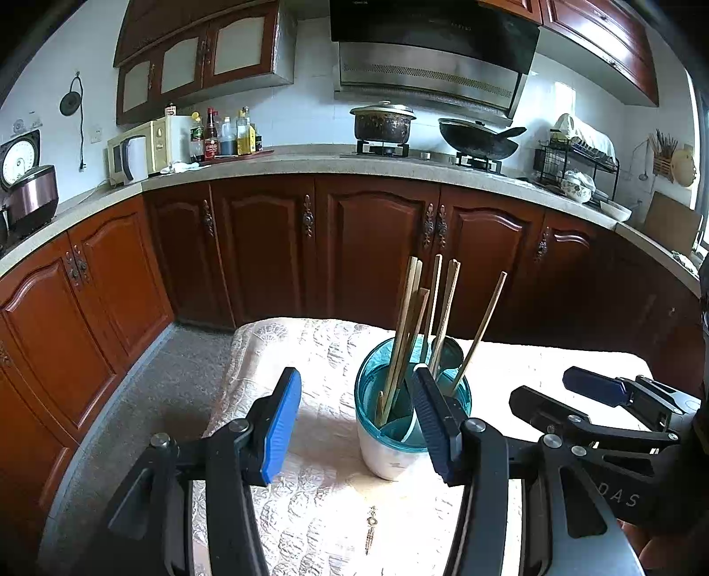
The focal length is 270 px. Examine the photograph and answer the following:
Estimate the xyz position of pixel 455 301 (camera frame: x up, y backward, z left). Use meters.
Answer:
(0.011, -0.991, -0.388)

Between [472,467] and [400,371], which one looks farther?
[400,371]

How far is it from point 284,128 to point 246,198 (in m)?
0.638

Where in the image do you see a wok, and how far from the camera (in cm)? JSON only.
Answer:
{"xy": [480, 139], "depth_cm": 78.4}

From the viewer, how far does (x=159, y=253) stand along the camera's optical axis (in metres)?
1.011

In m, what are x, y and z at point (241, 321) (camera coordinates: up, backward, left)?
(-0.080, -1.180, 0.521)

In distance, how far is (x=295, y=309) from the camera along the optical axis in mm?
1102

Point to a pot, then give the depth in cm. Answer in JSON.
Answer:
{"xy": [383, 121], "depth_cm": 81.1}

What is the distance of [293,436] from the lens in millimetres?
322

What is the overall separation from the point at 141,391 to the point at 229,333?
1.799 ft

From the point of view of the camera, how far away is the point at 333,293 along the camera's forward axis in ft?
3.411

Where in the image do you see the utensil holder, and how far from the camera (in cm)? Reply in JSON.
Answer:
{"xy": [390, 448], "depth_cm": 21.6}

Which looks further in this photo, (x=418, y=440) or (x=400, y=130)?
(x=400, y=130)

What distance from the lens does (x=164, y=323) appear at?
1.154 meters

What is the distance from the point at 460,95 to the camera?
93.7cm

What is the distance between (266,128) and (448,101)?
3.095 feet

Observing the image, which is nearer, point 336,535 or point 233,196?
point 336,535

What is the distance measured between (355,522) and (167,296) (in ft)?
4.453

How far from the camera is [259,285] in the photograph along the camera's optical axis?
105.7 cm

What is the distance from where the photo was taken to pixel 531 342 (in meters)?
1.049
